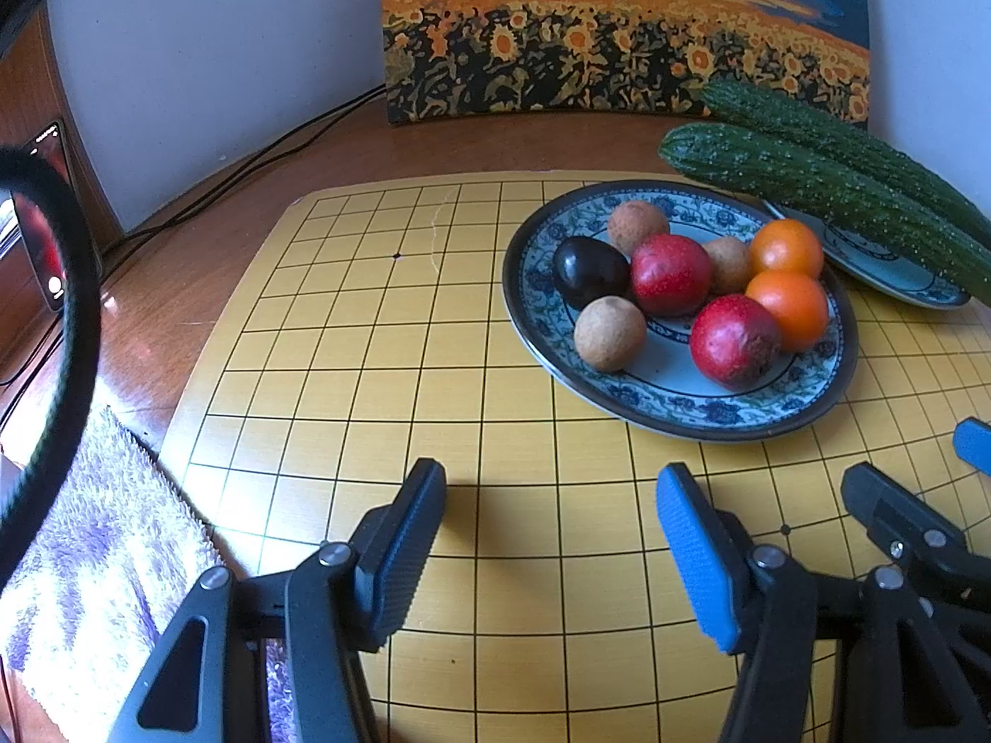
Operator: Verify: width of the small brown fruit seen at x=611, y=326 > 3.7 cm?
Robot: nope
Operator: So how far is the small brown fruit seen at x=611, y=326 from the blue-patterned plate seen at x=663, y=394? Give it in centimeters. Roughly is fine. Reply in plain English.
Robot: 3 cm
Operator: Out of the yellow grid board seen at x=552, y=662 and the small brown fruit seen at x=611, y=326, which one is the farther away? Reply in plain English.
Robot: The small brown fruit is farther.
Operator: For this image, determine the depth of the blue-patterned plate seen at x=663, y=394. Give it in centimeters. Roughly is fine. Reply in plain English.
Robot: That's 14 cm.
